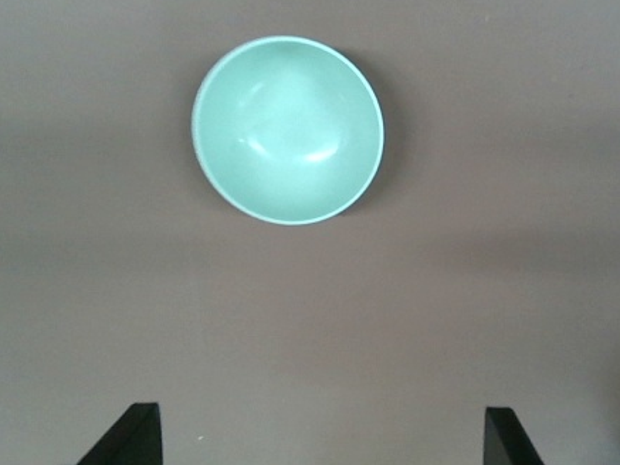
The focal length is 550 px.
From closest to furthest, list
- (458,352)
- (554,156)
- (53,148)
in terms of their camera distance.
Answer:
(554,156)
(53,148)
(458,352)

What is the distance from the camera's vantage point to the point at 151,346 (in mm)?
541

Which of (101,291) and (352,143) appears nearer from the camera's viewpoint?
(352,143)

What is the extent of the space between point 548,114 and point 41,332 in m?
0.499

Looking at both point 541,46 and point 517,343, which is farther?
point 517,343

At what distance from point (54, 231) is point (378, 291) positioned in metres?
0.291

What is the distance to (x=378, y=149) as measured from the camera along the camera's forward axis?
396 mm

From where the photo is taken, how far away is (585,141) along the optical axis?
1.384 feet

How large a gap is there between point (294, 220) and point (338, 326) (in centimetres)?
13.4

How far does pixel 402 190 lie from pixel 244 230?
0.462 ft

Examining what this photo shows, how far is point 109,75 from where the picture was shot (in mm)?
449

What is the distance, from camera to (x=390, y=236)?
1.550 ft

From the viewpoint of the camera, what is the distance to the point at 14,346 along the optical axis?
0.558 meters

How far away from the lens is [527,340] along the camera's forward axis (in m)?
0.495

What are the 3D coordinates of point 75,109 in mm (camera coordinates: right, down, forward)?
(-189, -100, 462)

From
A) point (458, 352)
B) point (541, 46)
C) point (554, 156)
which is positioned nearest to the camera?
point (541, 46)

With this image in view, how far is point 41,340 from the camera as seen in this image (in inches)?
21.72

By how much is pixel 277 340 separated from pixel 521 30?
13.45 inches

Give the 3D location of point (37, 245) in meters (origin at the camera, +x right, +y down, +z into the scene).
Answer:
(-0.241, 0.012, 0.513)

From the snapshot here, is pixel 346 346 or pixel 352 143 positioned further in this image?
pixel 346 346

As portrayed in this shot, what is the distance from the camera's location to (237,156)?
0.438m

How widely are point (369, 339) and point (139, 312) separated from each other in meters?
0.215

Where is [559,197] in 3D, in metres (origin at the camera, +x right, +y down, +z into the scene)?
(0.209, -0.029, 0.441)
